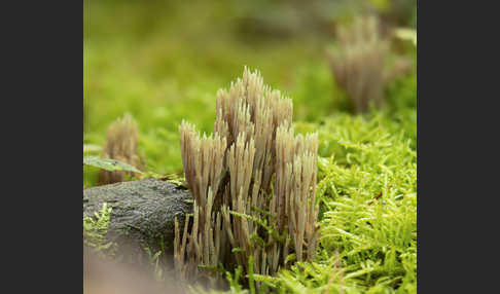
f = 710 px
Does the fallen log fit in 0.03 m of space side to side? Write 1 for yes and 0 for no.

0

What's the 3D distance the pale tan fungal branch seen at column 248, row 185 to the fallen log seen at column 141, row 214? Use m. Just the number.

0.050

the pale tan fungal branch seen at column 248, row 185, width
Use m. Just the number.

0.053

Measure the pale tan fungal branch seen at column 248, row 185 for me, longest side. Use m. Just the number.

0.080

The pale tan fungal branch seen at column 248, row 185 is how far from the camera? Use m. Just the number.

0.288

